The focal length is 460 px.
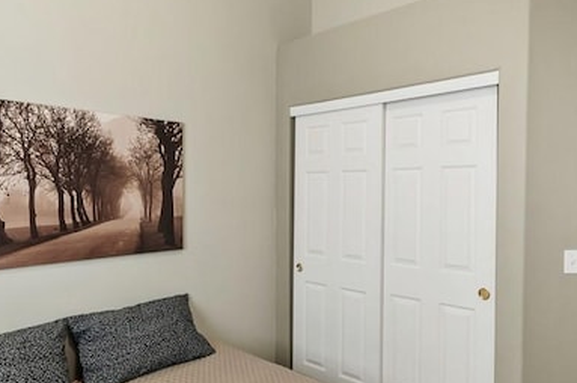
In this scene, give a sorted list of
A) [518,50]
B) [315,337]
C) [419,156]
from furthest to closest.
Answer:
[315,337]
[419,156]
[518,50]

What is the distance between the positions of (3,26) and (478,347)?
277cm

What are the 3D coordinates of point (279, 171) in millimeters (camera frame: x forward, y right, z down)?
(3315, -56, -150)

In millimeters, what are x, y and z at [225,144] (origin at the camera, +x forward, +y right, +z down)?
(3032, -406, -315)

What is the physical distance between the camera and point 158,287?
8.96ft

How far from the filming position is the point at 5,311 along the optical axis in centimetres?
219

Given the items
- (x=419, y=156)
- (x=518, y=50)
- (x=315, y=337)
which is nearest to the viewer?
(x=518, y=50)

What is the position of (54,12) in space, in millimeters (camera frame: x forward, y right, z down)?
(2295, -1134, -876)

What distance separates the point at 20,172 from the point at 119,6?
1017 millimetres

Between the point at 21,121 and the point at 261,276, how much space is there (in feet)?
5.79

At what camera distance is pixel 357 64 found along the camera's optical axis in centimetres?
283

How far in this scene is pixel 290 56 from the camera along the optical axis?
3.23 m

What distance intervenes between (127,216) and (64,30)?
99 centimetres

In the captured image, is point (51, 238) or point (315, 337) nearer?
point (51, 238)

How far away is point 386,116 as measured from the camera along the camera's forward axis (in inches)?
107

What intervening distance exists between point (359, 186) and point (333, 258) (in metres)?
0.52

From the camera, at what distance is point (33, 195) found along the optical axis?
2.28 m

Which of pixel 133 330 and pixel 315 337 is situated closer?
pixel 133 330

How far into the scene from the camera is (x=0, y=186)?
2.17 metres

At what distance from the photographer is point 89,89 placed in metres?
2.42

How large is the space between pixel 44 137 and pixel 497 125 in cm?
223

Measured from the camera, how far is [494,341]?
226 cm
